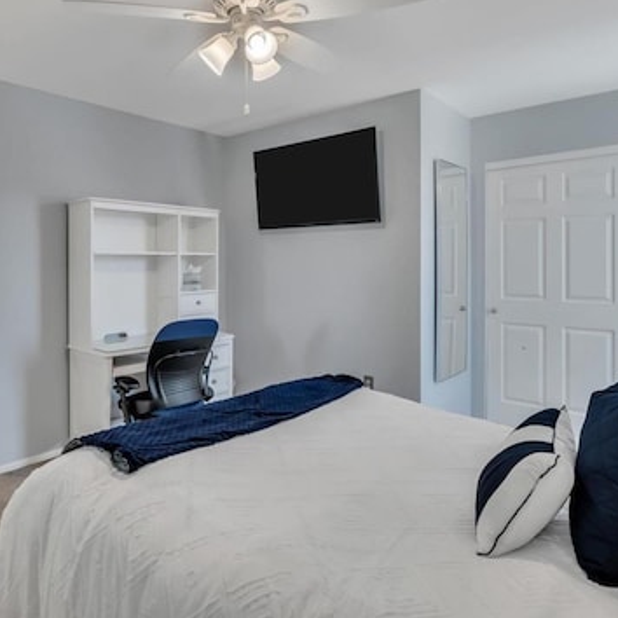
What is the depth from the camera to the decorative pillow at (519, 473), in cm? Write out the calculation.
Opposite edges: (572, 425), (475, 549)
True span across the view ≈ 35.0 cm
Span in the image = √((572 − 475)² + (549 − 425)²) = 157 px
Focal length ≈ 490 px
Depth = focal length × true span ÷ span in the image = 490 × 35.0 ÷ 157 = 109.2 cm
